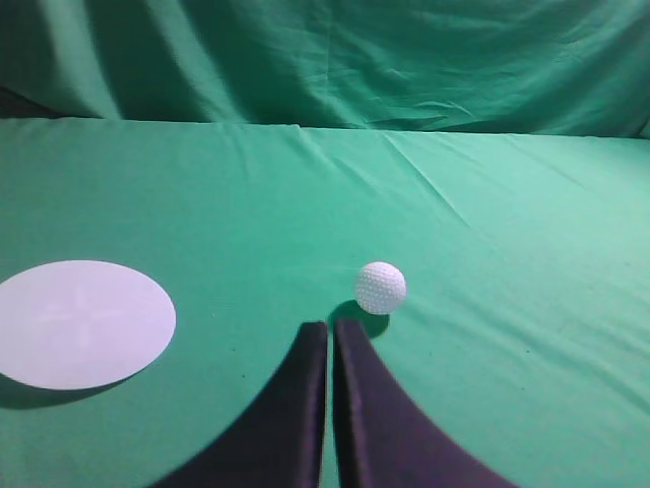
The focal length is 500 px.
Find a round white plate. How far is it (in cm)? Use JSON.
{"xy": [84, 324], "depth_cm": 33.1}
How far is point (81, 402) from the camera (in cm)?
28.7
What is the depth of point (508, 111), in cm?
85.3
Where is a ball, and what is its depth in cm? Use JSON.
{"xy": [380, 290], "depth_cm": 36.8}
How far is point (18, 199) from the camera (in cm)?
46.4
